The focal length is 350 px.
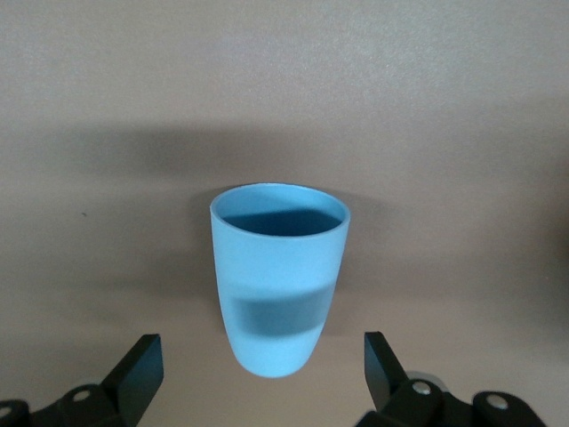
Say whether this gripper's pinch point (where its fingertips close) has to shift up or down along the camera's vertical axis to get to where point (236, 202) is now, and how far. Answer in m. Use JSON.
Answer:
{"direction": "up", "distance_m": 0.068}

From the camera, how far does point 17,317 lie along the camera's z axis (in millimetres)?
259

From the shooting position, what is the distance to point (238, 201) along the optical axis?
0.224 metres

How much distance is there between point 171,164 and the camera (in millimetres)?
222

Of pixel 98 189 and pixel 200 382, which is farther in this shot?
pixel 200 382

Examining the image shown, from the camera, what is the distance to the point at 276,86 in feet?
0.678

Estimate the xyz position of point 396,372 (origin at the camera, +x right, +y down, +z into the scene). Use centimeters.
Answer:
(3.7, 5.3, 11.6)

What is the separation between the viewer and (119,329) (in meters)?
0.262

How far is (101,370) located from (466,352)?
0.292 meters

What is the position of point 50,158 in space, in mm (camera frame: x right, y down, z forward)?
(-153, -36, 220)

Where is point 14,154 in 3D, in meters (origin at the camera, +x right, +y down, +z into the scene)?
(-0.175, -0.039, 0.219)

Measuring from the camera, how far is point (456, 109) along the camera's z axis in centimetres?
21.1

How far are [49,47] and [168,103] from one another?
0.074 metres

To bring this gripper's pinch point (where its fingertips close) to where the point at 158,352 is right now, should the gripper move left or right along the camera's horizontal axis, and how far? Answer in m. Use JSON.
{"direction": "left", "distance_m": 0.044}

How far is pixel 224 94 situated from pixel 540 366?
1.045 feet

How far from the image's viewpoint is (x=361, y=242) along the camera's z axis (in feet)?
0.785

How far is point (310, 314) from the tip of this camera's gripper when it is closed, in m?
0.045

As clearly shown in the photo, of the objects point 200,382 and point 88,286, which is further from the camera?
point 200,382

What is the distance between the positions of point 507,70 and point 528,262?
0.134 m

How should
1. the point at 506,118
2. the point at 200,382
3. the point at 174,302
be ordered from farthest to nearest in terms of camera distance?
the point at 200,382
the point at 174,302
the point at 506,118

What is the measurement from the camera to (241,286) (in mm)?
191

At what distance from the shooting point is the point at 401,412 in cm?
9.3

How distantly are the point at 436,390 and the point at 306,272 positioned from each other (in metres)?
0.092

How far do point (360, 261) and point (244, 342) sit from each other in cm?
9.6

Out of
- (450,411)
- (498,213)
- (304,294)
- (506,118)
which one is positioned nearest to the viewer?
(450,411)

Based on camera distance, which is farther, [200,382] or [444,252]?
[200,382]

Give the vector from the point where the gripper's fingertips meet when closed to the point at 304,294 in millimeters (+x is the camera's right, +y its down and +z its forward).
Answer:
(21, -15, 27)
